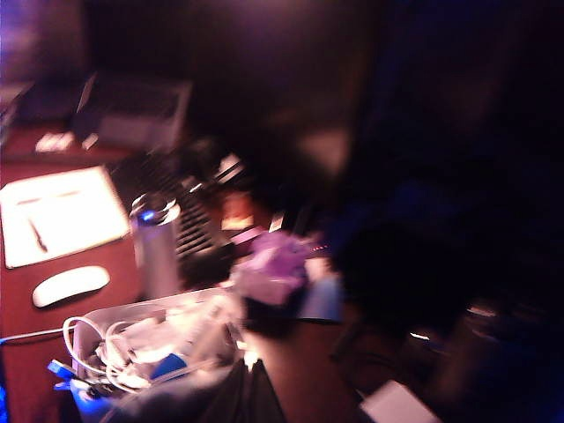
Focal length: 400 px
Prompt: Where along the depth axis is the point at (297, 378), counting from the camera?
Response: 62.8 centimetres from the camera.

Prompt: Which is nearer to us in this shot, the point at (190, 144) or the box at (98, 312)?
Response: Closer: the box at (98, 312)

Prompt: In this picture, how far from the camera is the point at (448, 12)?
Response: Roughly 77.9 centimetres.

